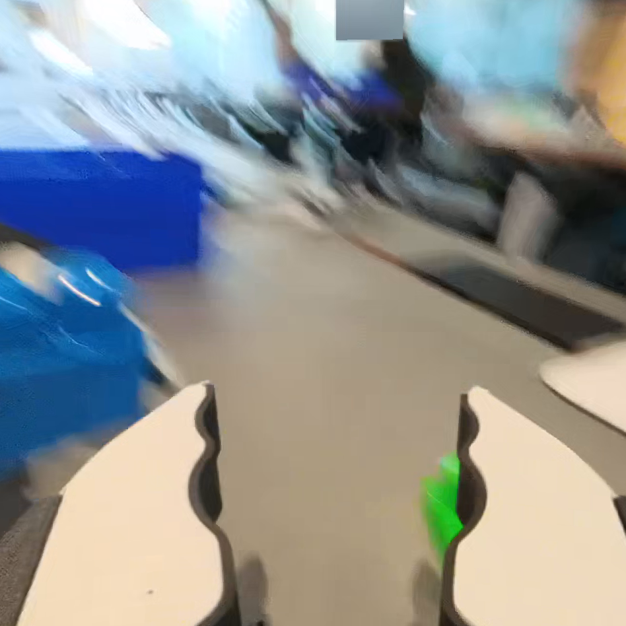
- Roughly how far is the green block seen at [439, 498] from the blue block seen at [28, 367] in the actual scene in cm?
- About 16.7 centimeters.
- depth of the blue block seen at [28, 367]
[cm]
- About 16.3 centimeters.
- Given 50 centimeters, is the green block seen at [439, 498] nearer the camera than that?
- Yes.
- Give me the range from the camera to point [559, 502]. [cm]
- About 8.1 centimeters.
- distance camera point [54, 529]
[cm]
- About 7.9 centimeters.
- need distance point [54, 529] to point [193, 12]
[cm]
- About 597.7 centimeters.
